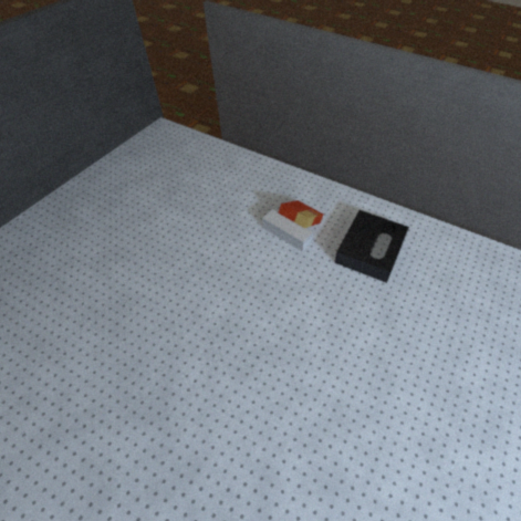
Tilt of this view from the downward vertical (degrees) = 39
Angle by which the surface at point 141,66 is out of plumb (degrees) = 0
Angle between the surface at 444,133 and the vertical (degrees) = 0
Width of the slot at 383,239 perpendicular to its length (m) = 0.03
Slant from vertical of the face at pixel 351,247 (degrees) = 90
